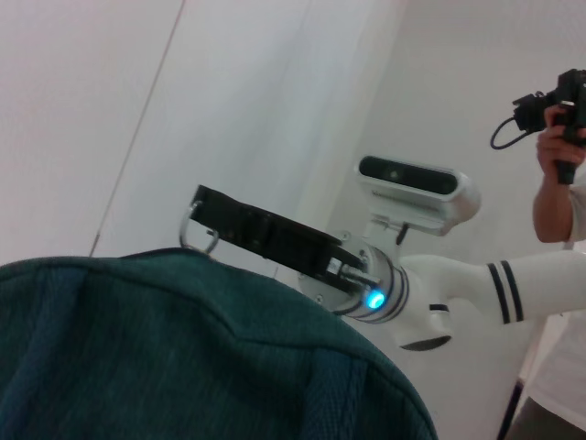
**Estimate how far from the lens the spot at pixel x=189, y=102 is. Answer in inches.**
31.2 inches

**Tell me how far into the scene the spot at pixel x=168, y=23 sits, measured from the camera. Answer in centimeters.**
69.2 centimeters

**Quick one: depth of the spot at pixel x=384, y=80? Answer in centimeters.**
174.0 centimeters

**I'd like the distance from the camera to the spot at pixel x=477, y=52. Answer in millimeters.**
1693 millimeters

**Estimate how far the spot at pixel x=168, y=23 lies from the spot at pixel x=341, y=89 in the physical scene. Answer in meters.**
0.776 meters

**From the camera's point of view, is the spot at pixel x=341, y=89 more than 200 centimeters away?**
no

